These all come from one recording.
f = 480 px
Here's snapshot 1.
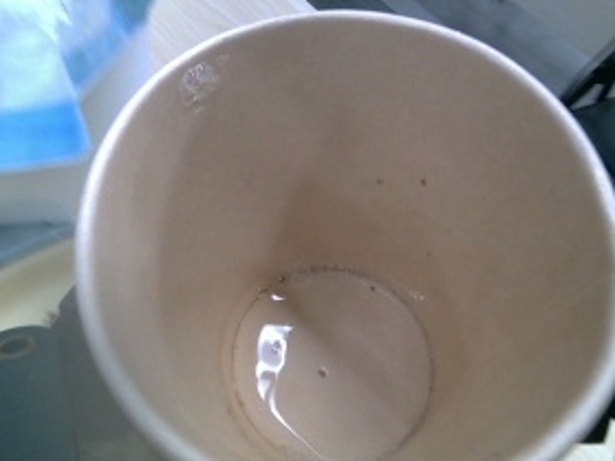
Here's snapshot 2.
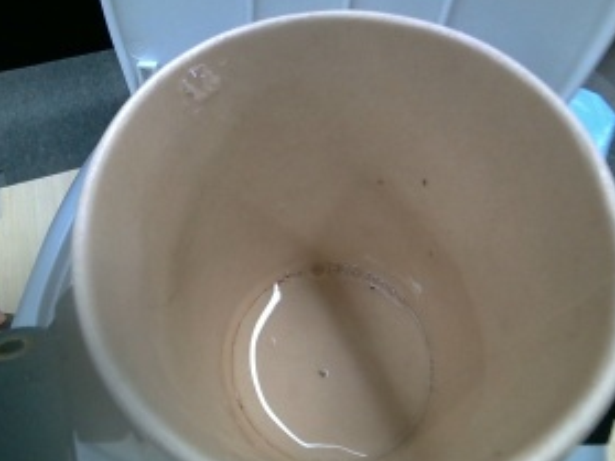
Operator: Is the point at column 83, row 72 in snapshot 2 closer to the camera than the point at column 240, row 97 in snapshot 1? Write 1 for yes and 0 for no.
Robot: 0
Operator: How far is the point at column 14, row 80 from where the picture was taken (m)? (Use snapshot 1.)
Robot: 0.136
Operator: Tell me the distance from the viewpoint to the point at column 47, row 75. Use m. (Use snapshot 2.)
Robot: 1.442
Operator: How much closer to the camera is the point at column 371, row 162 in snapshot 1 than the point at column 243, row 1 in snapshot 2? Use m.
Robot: 0.038
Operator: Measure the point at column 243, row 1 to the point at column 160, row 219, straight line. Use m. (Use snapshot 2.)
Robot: 0.103
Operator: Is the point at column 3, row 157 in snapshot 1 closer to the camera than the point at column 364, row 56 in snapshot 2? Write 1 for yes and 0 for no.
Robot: 0
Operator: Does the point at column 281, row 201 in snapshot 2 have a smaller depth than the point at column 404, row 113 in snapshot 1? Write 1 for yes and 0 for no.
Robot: 0
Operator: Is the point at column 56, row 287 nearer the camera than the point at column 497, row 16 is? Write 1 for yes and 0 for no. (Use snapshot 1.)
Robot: 1
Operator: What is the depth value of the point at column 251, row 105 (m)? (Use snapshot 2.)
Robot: 0.098
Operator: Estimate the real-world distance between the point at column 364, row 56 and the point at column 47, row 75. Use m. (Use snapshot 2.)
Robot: 1.645
